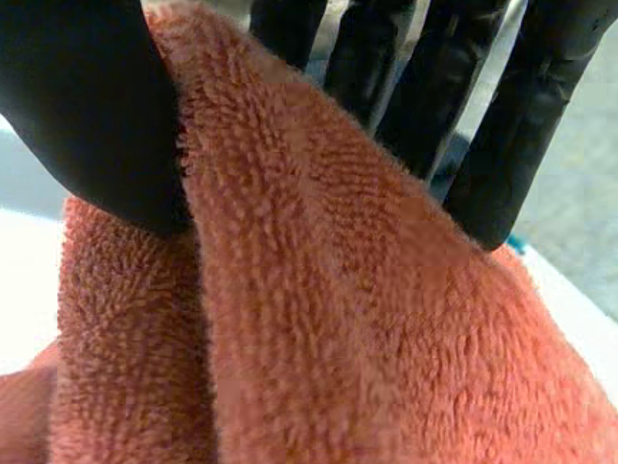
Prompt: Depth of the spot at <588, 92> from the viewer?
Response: Estimated at 0.719 metres.

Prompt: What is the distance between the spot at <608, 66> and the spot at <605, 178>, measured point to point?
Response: I get 0.146 metres.

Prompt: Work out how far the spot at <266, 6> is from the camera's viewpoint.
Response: 0.137 metres.

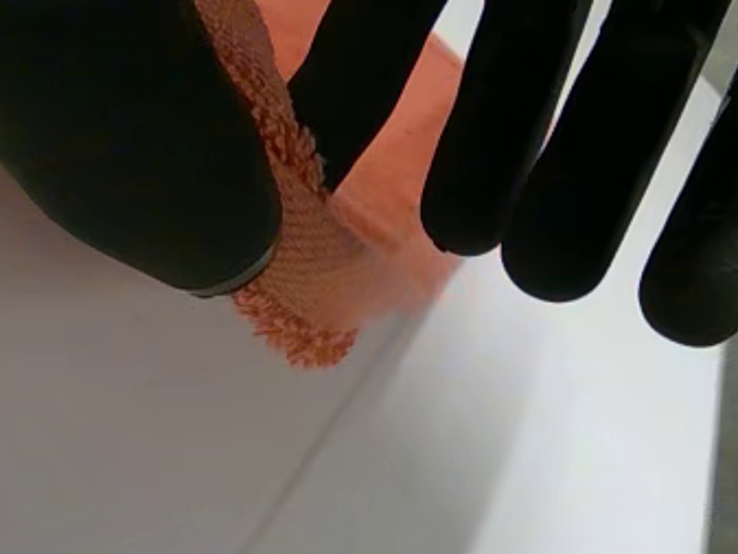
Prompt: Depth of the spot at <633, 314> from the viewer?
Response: Estimated at 0.341 metres.

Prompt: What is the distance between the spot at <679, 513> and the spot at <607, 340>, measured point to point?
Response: I get 0.070 metres.

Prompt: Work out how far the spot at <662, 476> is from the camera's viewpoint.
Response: 0.286 metres.

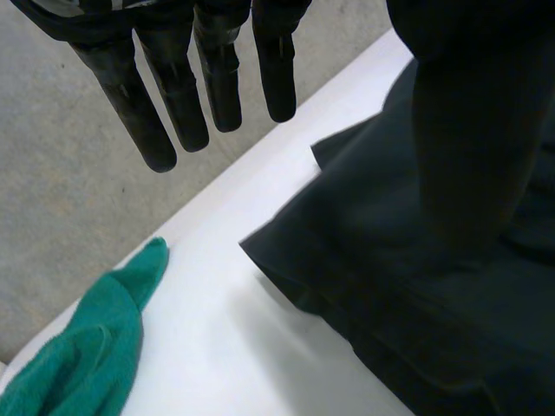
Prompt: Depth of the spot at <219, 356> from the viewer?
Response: Estimated at 0.264 metres.

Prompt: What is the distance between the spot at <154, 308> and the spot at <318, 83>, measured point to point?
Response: I get 0.609 metres.

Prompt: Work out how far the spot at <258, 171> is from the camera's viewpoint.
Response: 0.565 metres.

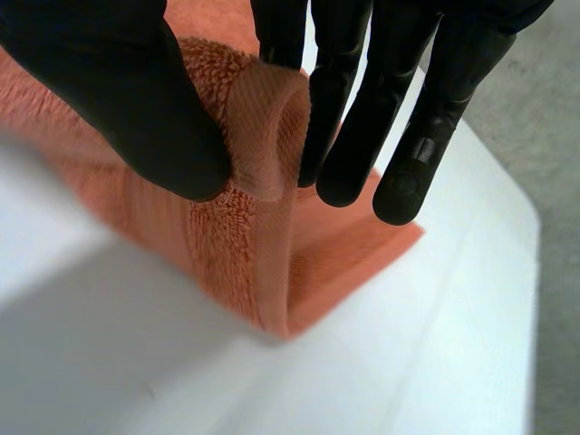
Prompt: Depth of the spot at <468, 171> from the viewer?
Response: Estimated at 0.510 metres.

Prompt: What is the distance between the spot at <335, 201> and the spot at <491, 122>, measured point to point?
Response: I get 0.604 metres.

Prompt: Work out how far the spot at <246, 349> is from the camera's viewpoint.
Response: 0.195 metres.

